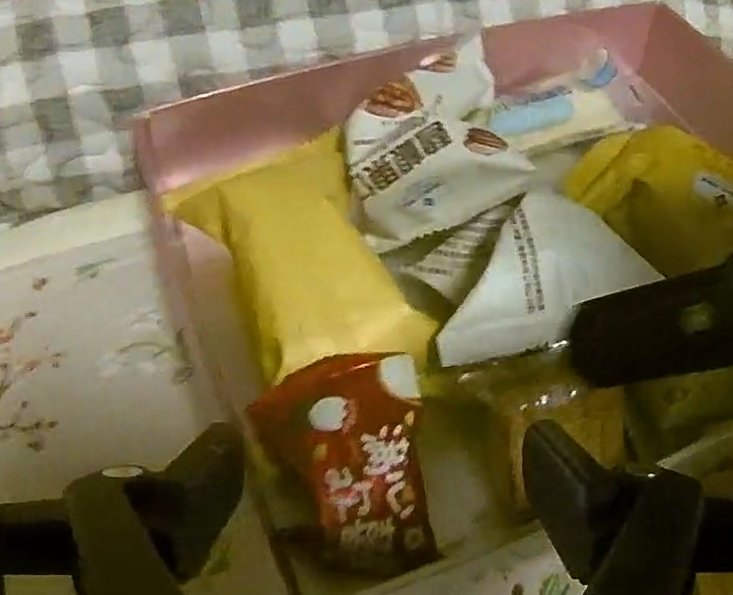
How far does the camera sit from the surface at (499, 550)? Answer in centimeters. 17.3
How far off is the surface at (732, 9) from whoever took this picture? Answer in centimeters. 35.9
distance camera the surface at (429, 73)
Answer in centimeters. 25.5
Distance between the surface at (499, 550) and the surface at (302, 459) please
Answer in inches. 2.2
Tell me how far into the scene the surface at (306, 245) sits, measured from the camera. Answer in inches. 8.9
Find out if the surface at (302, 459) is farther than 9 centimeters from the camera Yes.
